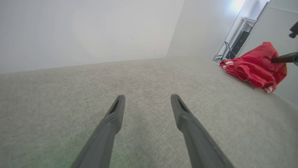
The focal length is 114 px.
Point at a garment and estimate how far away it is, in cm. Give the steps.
Pixel: (253, 65)
Opposite edges: (244, 53), (272, 91)
Apparent size = sqrt((272 - 244)^2 + (91 - 53)^2) = 47 px
Actual size: about 13.6 cm
Depth = focal length * actual size / apparent size = 114 * 13.6 / 47 = 33.0 cm
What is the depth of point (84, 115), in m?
0.12
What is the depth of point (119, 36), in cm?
41.2
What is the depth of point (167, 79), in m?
0.23
